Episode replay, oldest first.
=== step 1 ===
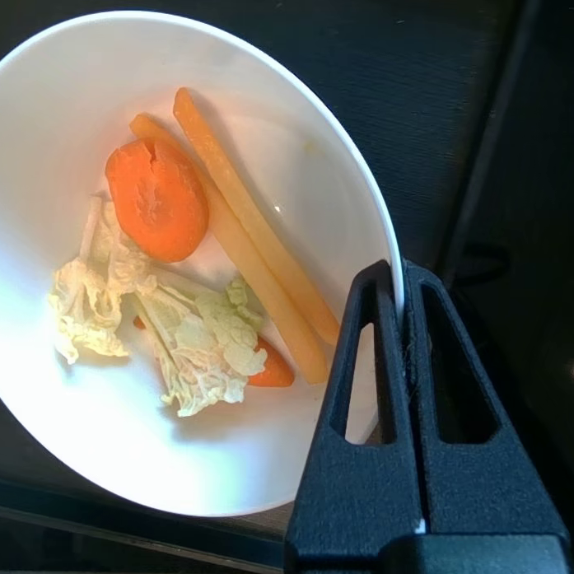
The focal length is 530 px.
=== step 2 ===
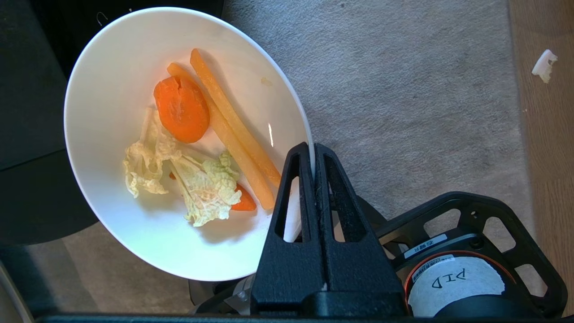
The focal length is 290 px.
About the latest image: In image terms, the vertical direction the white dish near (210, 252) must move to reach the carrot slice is up.
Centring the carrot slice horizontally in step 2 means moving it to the right.
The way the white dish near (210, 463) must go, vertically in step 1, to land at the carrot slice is up.
